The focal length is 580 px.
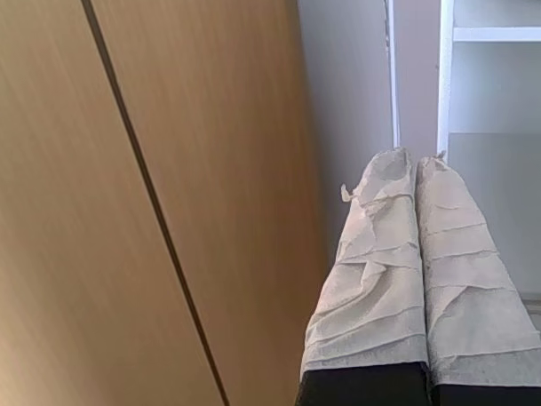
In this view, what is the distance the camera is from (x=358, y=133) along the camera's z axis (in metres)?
0.64

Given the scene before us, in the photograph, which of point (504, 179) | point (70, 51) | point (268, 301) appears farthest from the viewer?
point (504, 179)

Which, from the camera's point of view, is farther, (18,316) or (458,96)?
(458,96)

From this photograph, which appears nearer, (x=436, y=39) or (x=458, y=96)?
(x=436, y=39)

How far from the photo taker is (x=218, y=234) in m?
0.61

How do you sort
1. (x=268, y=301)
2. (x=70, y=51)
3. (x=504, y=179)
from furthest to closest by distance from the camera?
1. (x=504, y=179)
2. (x=268, y=301)
3. (x=70, y=51)

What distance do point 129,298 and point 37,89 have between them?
0.27m

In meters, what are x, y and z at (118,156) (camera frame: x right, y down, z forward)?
(-0.140, -0.043, 0.566)

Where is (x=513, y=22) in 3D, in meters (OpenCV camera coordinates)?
(0.291, -0.216, 0.656)

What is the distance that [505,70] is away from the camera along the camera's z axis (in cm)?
112.4

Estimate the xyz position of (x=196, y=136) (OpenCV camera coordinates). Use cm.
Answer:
(-6.4, -6.0, 53.4)

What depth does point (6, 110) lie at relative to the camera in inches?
21.97

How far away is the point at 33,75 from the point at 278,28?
0.22 meters

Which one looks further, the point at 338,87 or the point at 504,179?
the point at 504,179

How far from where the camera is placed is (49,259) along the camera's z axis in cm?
67.9

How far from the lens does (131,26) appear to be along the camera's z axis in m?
0.48

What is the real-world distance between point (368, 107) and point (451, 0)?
0.493 ft

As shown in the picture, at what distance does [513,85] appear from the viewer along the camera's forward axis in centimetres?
113.8

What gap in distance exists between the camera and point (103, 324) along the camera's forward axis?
0.74 metres

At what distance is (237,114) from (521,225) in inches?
27.36

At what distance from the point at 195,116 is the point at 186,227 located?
135 millimetres

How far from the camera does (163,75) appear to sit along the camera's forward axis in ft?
1.65

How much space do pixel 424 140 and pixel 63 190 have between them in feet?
1.26
